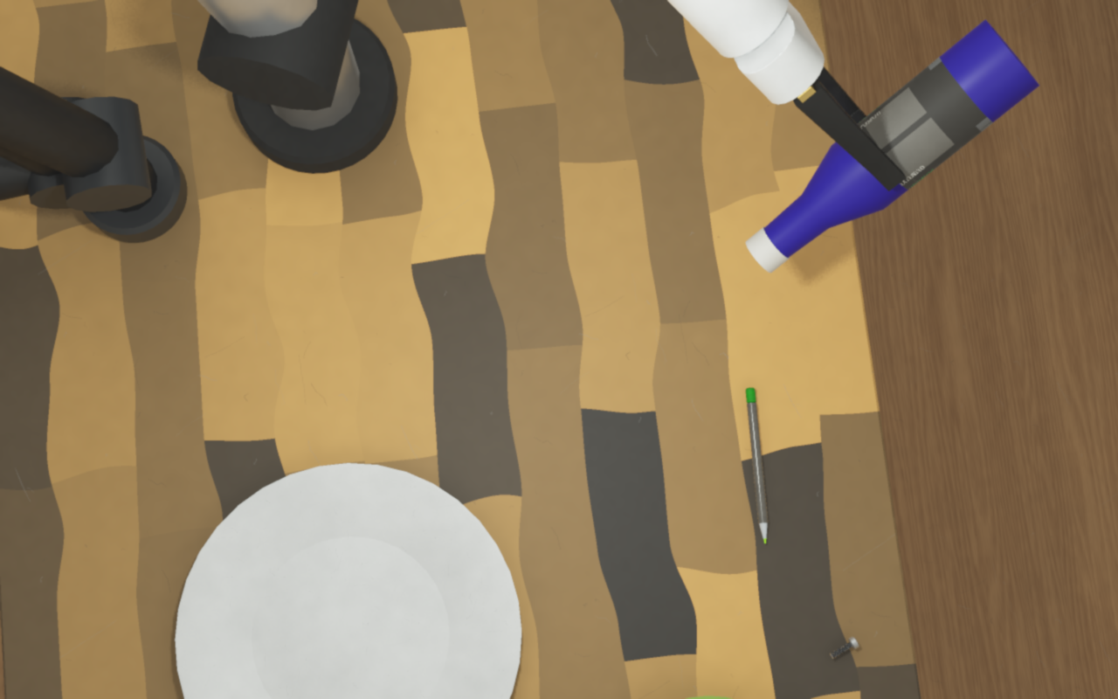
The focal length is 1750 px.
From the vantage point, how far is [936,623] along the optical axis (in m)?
2.10

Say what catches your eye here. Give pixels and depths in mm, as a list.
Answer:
- bottle [906, 139]: 1229 mm

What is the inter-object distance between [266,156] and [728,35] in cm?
43.5

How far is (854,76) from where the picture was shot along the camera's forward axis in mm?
2228

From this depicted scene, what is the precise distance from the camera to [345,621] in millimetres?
1349

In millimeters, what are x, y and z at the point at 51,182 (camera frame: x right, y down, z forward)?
(-377, -124, 1303)

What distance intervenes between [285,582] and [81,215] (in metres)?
0.34

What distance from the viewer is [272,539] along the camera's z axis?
1355 millimetres

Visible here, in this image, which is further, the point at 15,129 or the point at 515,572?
the point at 515,572

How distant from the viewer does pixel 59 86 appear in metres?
1.43

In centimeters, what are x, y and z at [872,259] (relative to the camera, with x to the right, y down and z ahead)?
(39.0, -11.1, 218.5)

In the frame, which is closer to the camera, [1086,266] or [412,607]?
[412,607]

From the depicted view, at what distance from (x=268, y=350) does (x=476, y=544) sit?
0.747ft

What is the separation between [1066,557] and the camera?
211.9 centimetres

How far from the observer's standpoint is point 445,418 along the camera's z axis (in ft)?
4.54

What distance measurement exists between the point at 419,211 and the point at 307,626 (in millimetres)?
340

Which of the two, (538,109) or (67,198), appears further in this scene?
(538,109)

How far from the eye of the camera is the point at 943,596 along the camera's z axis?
6.922ft
